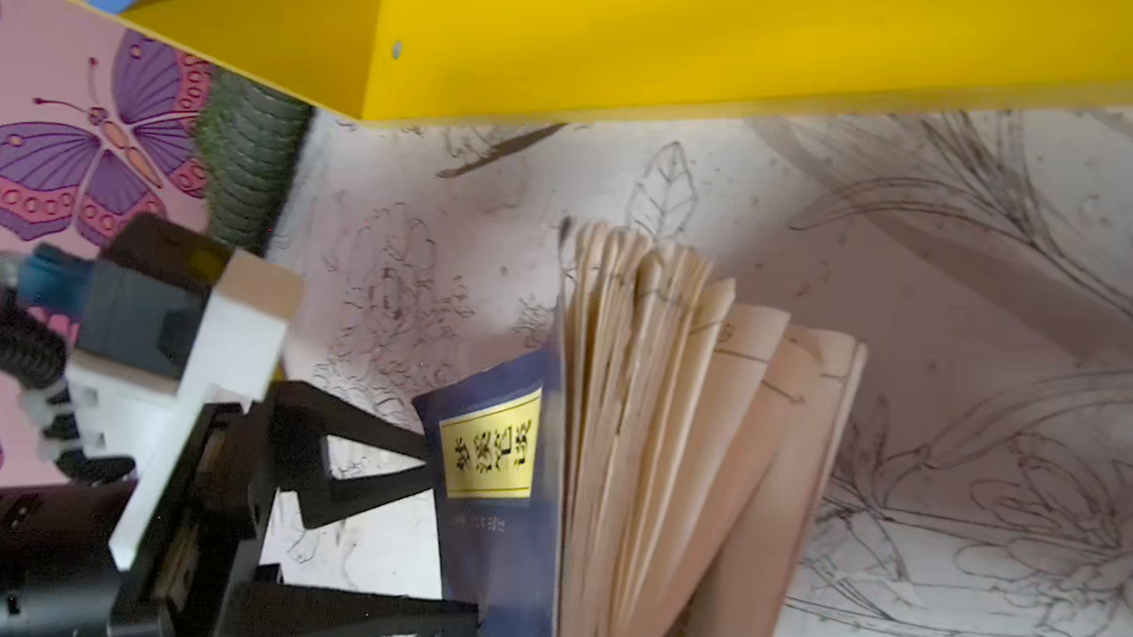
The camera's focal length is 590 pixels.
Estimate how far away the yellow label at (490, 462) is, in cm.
21.0
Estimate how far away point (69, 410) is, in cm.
16.5
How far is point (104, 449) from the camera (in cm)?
17.5
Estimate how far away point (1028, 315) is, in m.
0.141
